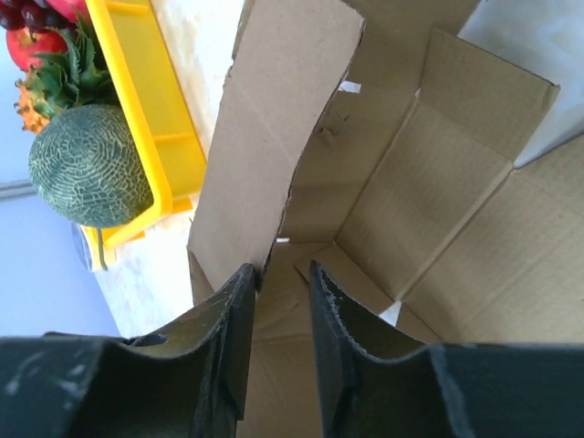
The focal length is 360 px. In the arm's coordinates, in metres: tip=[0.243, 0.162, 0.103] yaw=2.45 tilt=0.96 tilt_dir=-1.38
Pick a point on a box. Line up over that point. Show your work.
Box: at (371, 132)
Where the gripper would land: (398, 224)
Gap right in the image ≈ -0.009 m
Gap up in the image ≈ 0.052 m
Image right, in the arm's axes = (cos(yaw), sin(yaw)) = (cos(2.45), sin(2.45)) = (-0.770, 0.638)
Image up, in the arm's axes = (-sin(yaw), cos(yaw)) = (-0.638, -0.770)
Move = gap right × image right + gap up × image up = -0.009 × (-0.770, 0.638) + 0.052 × (-0.638, -0.770) = (-0.026, -0.046) m
Goal = tip + move = (0.243, 0.162) + (-0.026, -0.046) = (0.217, 0.116) m
Distance to move = √((-0.026)² + (-0.046)²) = 0.053 m
Lined up already (within 0.02 m)? 0.053 ≥ 0.02, so no
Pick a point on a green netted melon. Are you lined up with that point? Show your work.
Green netted melon: at (86, 169)
Where the gripper would land: (398, 224)
Gap right in the image ≈ -0.240 m
Gap up in the image ≈ 0.010 m
Image right, in the arm's axes = (cos(yaw), sin(yaw)) = (cos(2.45), sin(2.45)) = (-0.770, 0.638)
Image up, in the arm's axes = (-sin(yaw), cos(yaw)) = (-0.638, -0.770)
Move = gap right × image right + gap up × image up = -0.240 × (-0.770, 0.638) + 0.010 × (-0.638, -0.770) = (0.178, -0.161) m
Goal = tip + move = (0.243, 0.162) + (0.178, -0.161) = (0.421, 0.001) m
Distance to move = √(0.178² + (-0.161)²) = 0.240 m
Lined up (within 0.02 m)? 0.240 ≥ 0.02, so no
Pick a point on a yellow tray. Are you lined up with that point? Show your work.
Yellow tray: at (129, 32)
Where the gripper would land: (398, 224)
Gap right in the image ≈ -0.250 m
Gap up in the image ≈ 0.123 m
Image right, in the arm's axes = (cos(yaw), sin(yaw)) = (cos(2.45), sin(2.45)) = (-0.770, 0.638)
Image up, in the arm's axes = (-sin(yaw), cos(yaw)) = (-0.638, -0.770)
Move = gap right × image right + gap up × image up = -0.250 × (-0.770, 0.638) + 0.123 × (-0.638, -0.770) = (0.114, -0.254) m
Goal = tip + move = (0.243, 0.162) + (0.114, -0.254) = (0.357, -0.092) m
Distance to move = √(0.114² + (-0.254)²) = 0.278 m
Lined up (within 0.02 m)? 0.278 ≥ 0.02, so no
